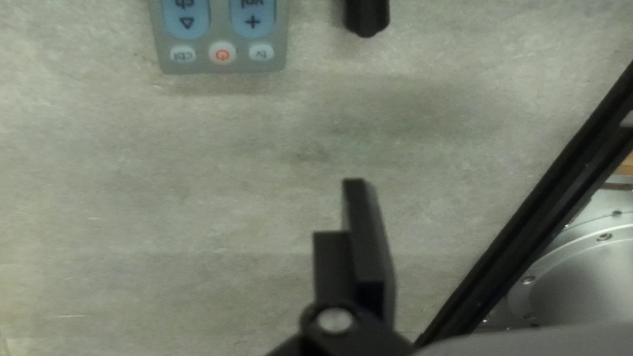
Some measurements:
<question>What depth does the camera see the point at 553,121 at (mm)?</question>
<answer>about 309 mm</answer>
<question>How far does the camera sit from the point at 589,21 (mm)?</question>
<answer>about 263 mm</answer>
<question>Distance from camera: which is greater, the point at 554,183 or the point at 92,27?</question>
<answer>the point at 554,183</answer>
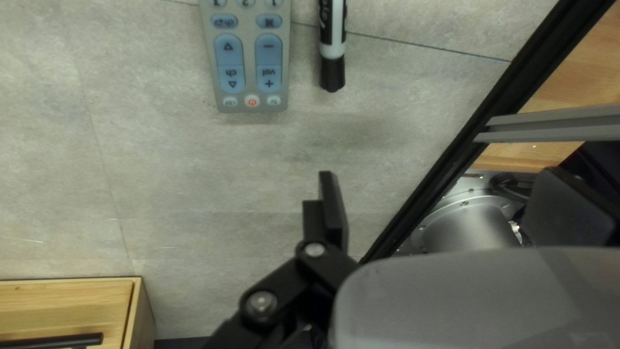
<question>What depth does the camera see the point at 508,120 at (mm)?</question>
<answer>about 260 mm</answer>
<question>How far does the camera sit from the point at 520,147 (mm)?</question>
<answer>about 339 mm</answer>
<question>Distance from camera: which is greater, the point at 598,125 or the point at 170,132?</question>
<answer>the point at 170,132</answer>
